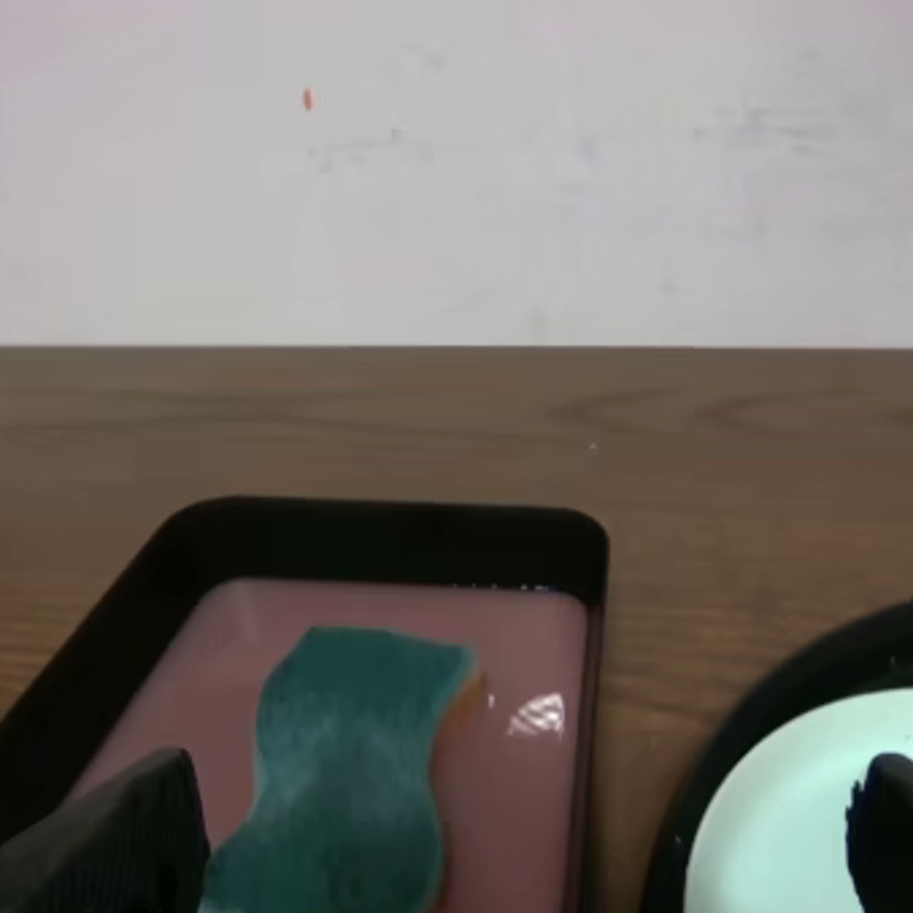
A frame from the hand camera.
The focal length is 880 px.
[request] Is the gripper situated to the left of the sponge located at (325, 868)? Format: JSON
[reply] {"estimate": false}
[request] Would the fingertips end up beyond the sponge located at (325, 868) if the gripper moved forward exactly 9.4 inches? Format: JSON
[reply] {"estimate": true}
